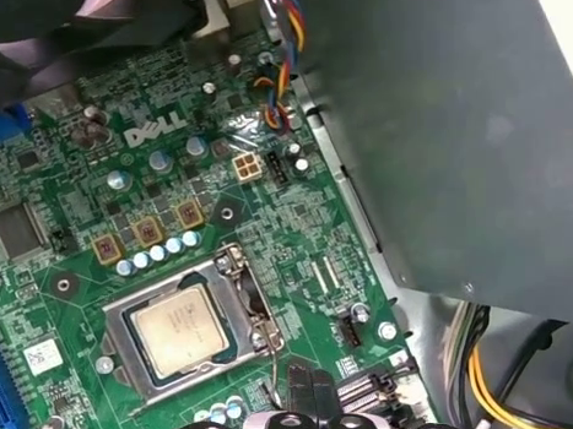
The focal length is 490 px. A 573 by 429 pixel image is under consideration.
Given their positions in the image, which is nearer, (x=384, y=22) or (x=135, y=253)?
(x=384, y=22)

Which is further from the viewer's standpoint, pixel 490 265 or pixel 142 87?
pixel 142 87

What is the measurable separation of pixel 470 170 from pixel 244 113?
0.121 meters

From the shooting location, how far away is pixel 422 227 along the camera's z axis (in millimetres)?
168

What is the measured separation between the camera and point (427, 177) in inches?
5.85

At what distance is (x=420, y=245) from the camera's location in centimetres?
17.8

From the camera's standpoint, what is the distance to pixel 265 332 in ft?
0.684

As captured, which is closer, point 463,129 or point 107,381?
point 463,129

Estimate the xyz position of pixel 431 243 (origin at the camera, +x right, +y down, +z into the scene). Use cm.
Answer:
(5.0, 1.0, 16.7)

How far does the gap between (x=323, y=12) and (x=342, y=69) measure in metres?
0.020

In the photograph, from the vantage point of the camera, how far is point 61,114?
0.673 feet

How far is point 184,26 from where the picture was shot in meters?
0.158

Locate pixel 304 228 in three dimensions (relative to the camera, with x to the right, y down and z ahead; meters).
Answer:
(0.008, 0.006, 0.217)

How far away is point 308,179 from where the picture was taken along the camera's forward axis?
21.8 centimetres

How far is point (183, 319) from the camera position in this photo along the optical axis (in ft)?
0.660

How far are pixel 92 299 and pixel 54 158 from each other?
0.063 m

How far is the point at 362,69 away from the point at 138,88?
0.344 ft
